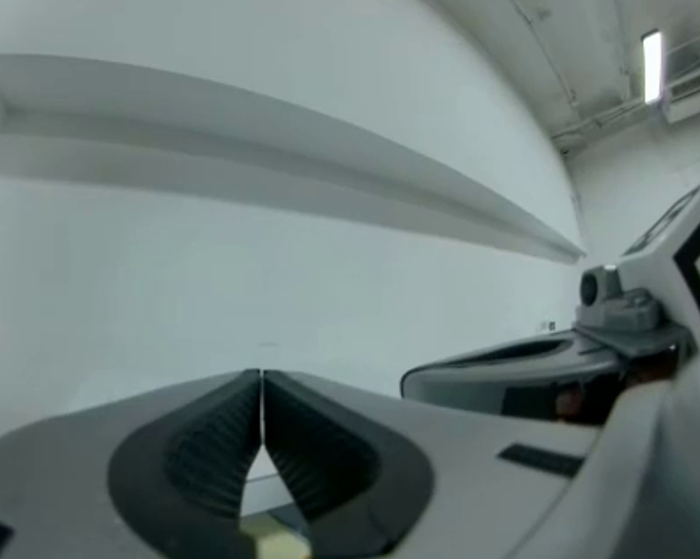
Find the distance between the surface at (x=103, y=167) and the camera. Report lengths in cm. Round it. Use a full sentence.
In camera coordinates, the surface at (x=103, y=167) has a depth of 33 cm.

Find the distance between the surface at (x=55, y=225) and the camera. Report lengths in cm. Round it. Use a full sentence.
In camera coordinates, the surface at (x=55, y=225) has a depth of 27 cm.

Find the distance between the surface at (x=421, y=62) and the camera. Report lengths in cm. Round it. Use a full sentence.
In camera coordinates, the surface at (x=421, y=62) has a depth of 83 cm.

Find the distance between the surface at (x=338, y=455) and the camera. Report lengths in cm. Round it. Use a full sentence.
In camera coordinates, the surface at (x=338, y=455) has a depth of 7 cm.

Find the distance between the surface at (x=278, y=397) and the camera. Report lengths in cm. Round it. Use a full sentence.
In camera coordinates, the surface at (x=278, y=397) has a depth of 10 cm.

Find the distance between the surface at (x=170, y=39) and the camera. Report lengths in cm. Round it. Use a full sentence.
In camera coordinates, the surface at (x=170, y=39) has a depth of 28 cm.

